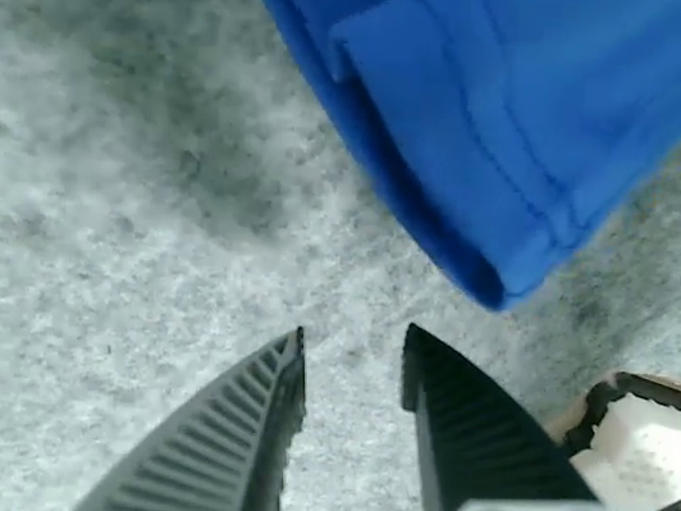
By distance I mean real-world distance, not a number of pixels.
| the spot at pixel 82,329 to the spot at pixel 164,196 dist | 4.1 cm |
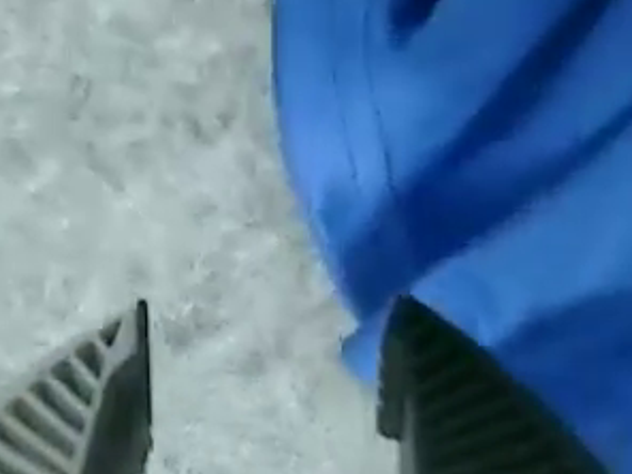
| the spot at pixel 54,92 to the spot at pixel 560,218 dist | 10.2 cm |
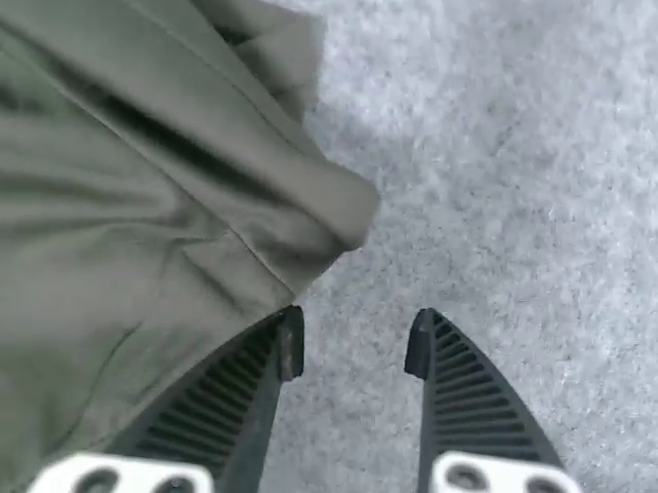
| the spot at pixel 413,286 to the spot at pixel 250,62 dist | 9.3 cm |
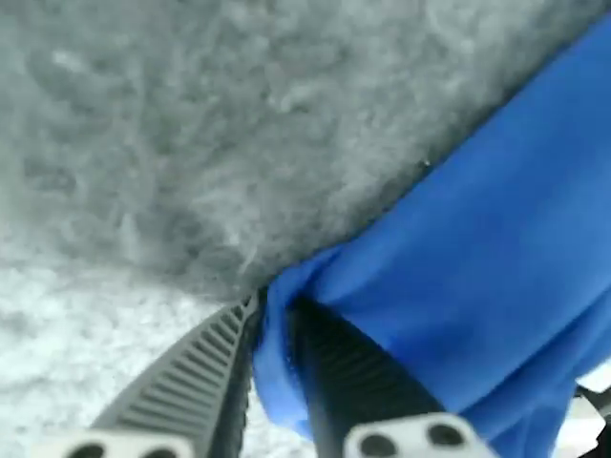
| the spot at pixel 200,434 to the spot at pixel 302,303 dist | 5.0 cm |
